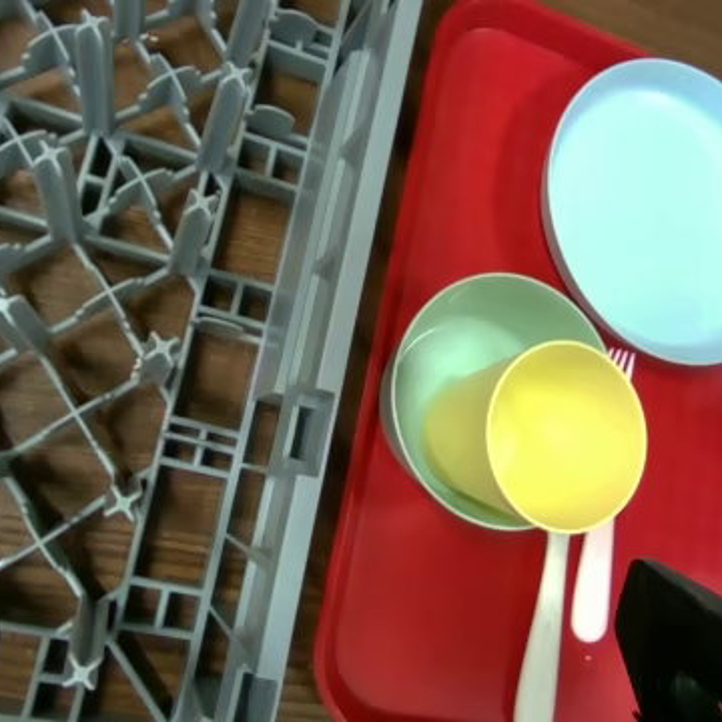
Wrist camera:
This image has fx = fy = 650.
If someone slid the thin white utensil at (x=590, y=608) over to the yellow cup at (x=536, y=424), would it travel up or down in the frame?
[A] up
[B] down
A
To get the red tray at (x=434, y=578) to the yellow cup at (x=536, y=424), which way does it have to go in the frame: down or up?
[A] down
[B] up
B
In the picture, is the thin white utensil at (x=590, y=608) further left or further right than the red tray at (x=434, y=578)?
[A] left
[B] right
B
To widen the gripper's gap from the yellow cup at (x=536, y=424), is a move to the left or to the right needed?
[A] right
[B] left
B
